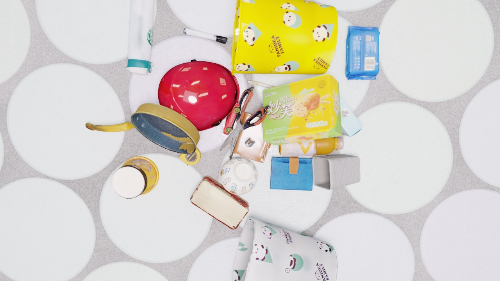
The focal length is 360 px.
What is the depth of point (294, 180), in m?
1.073
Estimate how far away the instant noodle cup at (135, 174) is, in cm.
105.0
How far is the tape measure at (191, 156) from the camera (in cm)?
108.8
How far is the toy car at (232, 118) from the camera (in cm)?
103.7
